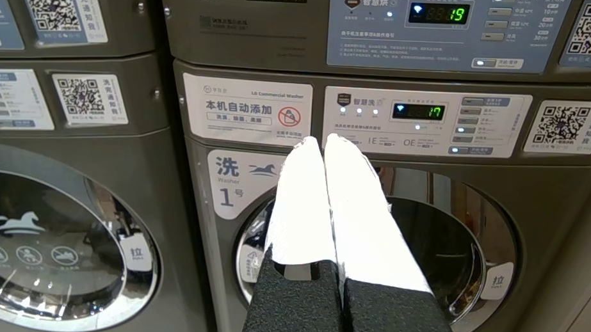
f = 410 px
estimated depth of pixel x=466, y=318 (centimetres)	87.7
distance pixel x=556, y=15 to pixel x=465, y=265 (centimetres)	47.2
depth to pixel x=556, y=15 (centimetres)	49.4
